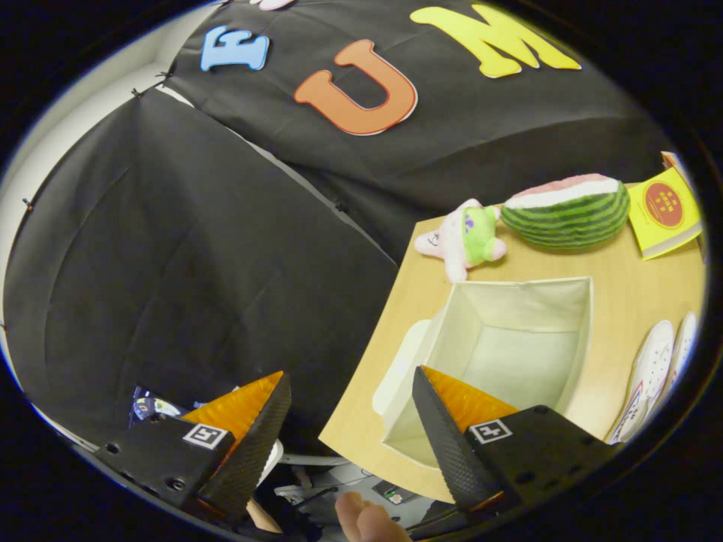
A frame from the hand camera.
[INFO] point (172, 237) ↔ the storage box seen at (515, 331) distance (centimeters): 97.7
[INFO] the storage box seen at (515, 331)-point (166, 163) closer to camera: storage box seen at (515, 331)
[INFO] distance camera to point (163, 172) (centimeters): 56.2
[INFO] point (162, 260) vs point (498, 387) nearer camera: point (498, 387)
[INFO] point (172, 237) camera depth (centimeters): 62.1
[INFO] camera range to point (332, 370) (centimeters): 97.1
